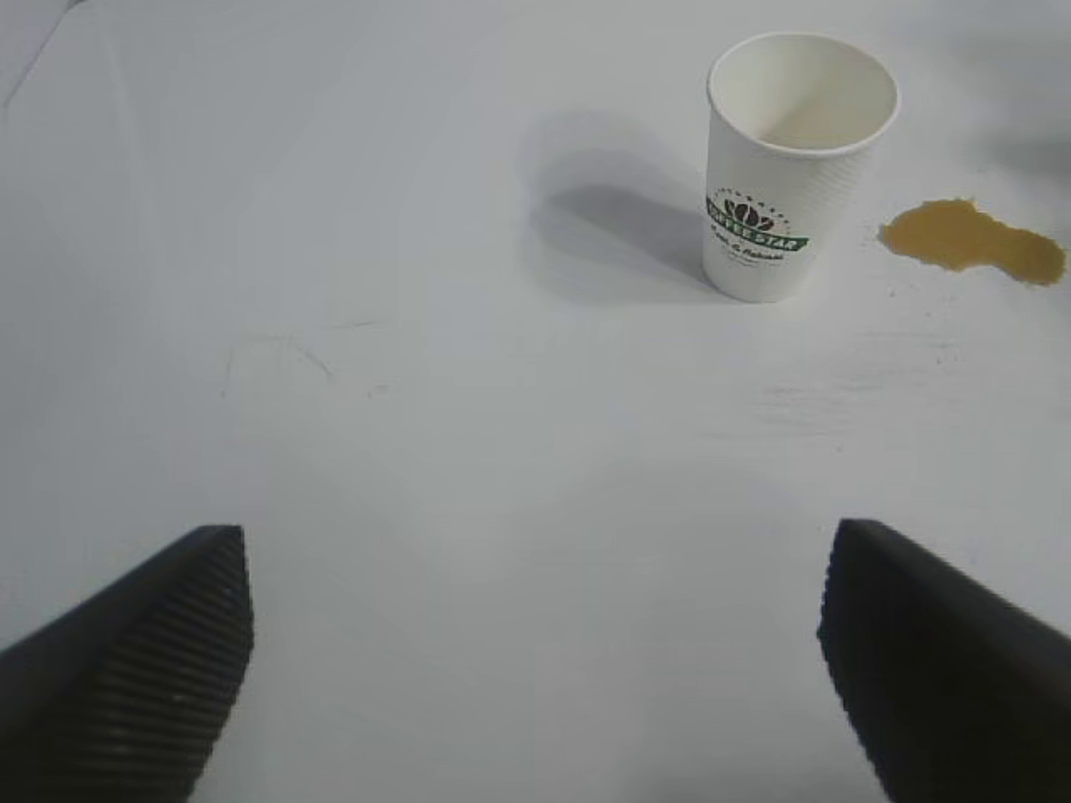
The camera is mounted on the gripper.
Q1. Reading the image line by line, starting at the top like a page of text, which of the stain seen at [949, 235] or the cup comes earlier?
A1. the cup

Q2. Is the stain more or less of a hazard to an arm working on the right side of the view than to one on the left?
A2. more

